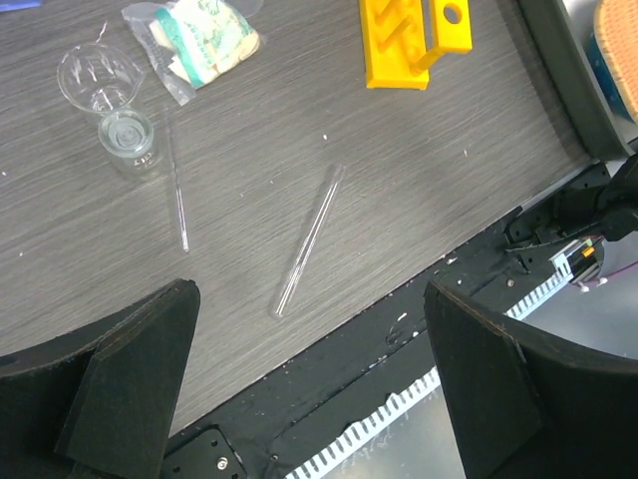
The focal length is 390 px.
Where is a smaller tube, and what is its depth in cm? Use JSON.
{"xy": [291, 279], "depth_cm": 41.8}
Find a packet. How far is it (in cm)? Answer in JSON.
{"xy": [193, 40], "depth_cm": 37.3}
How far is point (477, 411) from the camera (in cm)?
10.2
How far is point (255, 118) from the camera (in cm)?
41.4
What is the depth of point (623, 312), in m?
0.560
